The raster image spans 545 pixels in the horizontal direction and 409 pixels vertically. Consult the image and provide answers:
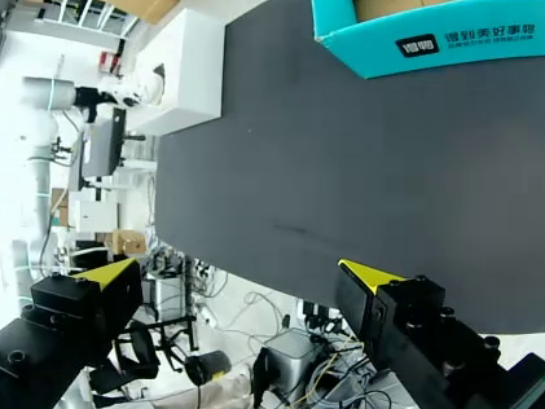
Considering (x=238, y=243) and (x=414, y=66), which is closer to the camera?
(x=414, y=66)

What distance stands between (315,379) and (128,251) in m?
2.382

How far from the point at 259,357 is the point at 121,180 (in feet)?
10.604

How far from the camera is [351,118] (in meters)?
0.451

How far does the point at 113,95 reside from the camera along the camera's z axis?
2.212 feet

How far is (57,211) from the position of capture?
3.157 meters

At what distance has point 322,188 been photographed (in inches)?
19.59

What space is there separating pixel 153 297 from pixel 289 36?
208.7 cm

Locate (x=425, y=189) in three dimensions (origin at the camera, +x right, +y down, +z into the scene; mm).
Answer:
(234, -15, 372)

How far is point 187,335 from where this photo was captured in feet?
7.224

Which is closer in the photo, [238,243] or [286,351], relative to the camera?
[238,243]

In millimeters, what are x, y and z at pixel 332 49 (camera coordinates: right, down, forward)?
(88, -210, 330)

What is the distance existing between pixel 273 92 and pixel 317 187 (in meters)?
0.237

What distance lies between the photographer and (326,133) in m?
0.487

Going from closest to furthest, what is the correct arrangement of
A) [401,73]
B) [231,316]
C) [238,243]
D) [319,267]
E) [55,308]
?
[55,308] < [401,73] < [319,267] < [238,243] < [231,316]

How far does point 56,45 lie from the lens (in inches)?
121.31

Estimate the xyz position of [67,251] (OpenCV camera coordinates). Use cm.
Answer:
(-320.5, 88.1, 345.1)

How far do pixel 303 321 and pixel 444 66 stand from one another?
124.0 centimetres

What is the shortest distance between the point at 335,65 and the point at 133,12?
3748 mm

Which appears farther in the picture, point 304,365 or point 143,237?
point 143,237

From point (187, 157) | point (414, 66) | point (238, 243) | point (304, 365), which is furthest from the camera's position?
point (304, 365)

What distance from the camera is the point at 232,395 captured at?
1.512 metres

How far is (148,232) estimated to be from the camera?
9.009 feet
